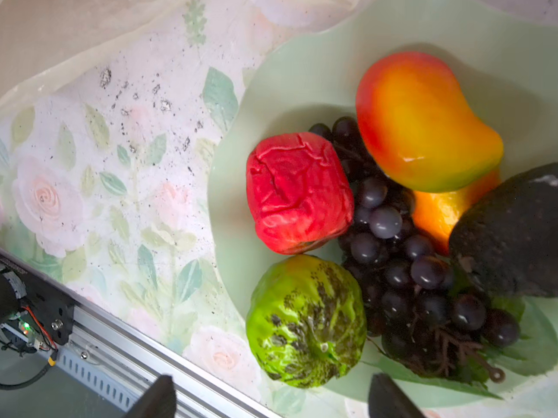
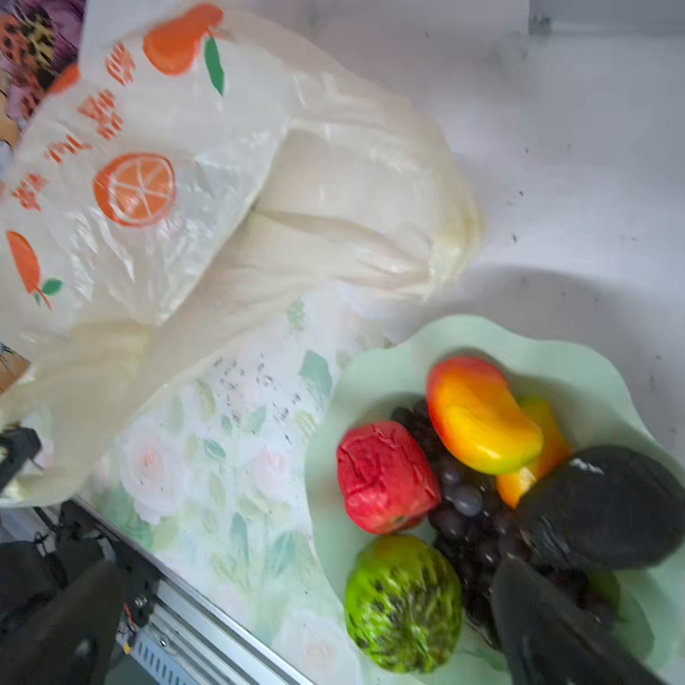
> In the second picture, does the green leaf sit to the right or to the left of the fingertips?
left
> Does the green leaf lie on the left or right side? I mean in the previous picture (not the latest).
right
